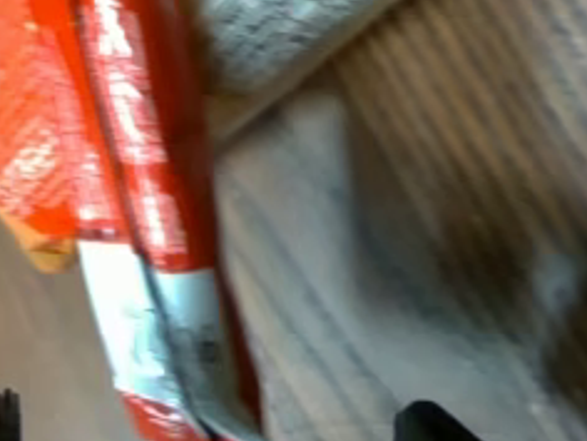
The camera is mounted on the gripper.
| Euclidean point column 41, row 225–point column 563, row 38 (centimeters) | 8.8 |
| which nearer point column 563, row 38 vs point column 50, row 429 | point column 563, row 38 |
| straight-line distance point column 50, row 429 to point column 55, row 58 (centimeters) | 16.3 |
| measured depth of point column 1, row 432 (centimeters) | 9.0 |
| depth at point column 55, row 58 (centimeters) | 9.2 |
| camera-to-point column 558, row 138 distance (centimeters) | 9.5 |
